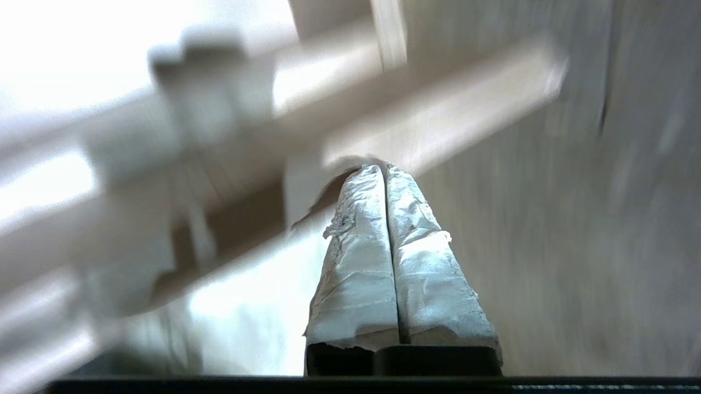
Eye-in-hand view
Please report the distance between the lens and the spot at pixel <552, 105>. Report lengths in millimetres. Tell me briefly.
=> 257 millimetres from the camera.
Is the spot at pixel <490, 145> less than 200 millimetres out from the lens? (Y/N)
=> N
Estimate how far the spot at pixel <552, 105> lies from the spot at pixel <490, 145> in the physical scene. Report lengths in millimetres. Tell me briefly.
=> I get 77 millimetres.
